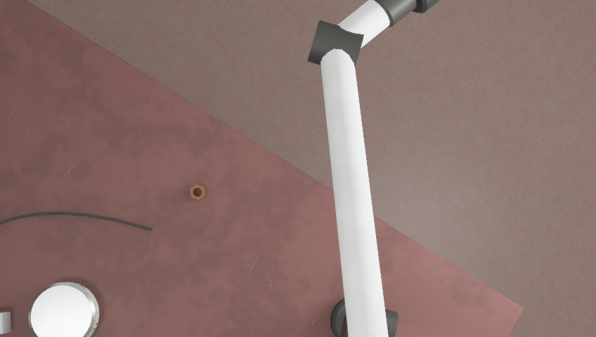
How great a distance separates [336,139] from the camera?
0.90 meters

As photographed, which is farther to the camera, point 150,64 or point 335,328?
point 150,64

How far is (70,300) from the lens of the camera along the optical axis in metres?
1.03

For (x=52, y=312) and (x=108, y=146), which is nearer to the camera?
(x=52, y=312)

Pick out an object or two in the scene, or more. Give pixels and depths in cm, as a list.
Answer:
- nut (194,188): 108.6 cm
- can (64,311): 103.0 cm

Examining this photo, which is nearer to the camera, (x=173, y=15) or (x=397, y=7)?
(x=397, y=7)

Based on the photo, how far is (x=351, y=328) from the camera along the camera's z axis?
2.639ft

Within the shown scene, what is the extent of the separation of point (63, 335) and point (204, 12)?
3.673ft

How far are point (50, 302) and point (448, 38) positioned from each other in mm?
1288

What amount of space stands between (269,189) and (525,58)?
1.13 meters

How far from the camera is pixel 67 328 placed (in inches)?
40.46

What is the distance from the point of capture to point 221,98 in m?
1.95

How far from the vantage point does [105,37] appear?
194.8cm

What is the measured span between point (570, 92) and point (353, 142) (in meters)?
1.28

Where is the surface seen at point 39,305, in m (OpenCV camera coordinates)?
(-0.332, 0.176, 1.030)

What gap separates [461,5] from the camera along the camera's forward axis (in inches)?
79.20

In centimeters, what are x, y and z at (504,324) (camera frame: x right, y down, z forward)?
(28.2, 21.3, 109.6)

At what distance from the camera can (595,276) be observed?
1940 mm
